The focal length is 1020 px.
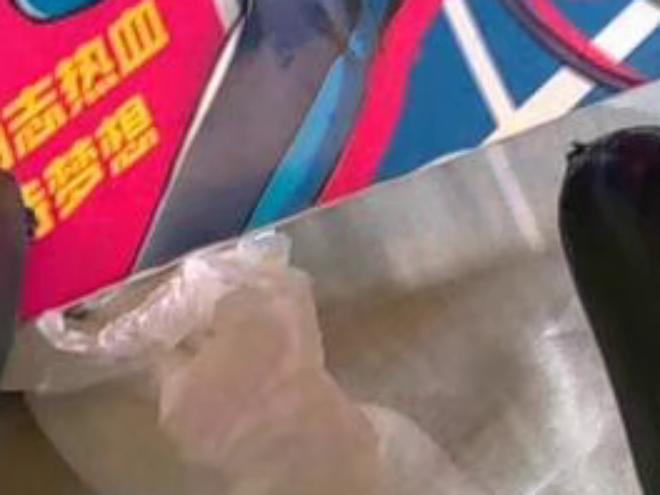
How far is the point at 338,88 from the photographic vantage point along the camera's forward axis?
0.116 metres

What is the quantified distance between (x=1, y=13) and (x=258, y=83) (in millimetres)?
29

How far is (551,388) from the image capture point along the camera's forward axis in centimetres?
12.9

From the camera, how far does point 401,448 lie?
125 millimetres

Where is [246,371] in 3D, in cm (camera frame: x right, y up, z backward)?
(-1.0, -1.5, -11.8)

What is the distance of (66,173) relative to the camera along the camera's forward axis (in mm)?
108

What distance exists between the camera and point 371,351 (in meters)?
0.123

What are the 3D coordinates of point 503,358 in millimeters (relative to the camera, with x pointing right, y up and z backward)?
(22, -14, -128)

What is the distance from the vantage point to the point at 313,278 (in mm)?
120

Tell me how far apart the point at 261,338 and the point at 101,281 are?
0.021m

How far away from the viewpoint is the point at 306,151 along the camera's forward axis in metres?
0.114

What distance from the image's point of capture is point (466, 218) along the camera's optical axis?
0.411ft

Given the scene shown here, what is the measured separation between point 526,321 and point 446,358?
0.012 metres

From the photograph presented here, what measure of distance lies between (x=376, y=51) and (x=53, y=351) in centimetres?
4.9

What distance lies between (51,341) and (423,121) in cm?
4.9

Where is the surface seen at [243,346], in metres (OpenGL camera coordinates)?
(-0.010, -0.012, -0.117)

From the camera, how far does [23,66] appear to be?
4.23 inches

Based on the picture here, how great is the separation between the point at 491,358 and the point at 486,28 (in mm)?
40
